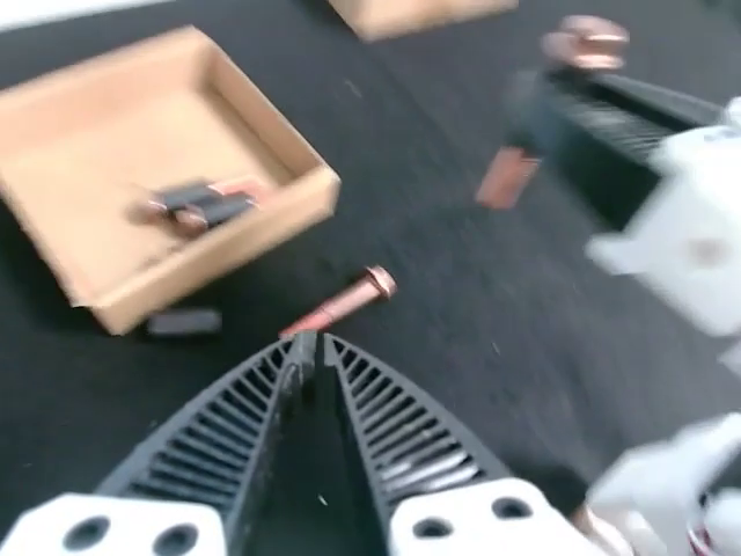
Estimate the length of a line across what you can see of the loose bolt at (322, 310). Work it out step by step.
Physical size ≈ 7.7 cm
Edge pixels: (284, 329), (390, 277)
Apparent size = sqrt((390 - 284)^2 + (329 - 277)^2) = 118 px
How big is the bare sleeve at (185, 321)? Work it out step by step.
Physical size ≈ 4.2 cm
Edge pixels: (146, 325), (221, 319)
Apparent size = sqrt((221 - 146)^2 + (325 - 319)^2) = 75 px
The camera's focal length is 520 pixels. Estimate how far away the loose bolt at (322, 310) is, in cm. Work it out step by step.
Depth = focal length * physical size / apparent size = 520 * 7.7 / 118 = 33.9 cm
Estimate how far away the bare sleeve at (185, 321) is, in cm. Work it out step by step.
Depth = focal length * physical size / apparent size = 520 * 4.2 / 75 = 29.1 cm
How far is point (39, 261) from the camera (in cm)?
32.9
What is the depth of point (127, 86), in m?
0.373
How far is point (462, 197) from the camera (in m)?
0.399
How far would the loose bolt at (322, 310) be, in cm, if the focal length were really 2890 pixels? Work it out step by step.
Depth = focal length * physical size / apparent size = 2890 * 7.7 / 118 = 188.6 cm
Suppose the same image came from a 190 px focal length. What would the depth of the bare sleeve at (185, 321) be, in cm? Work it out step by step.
Depth = focal length * physical size / apparent size = 190 * 4.2 / 75 = 10.6 cm
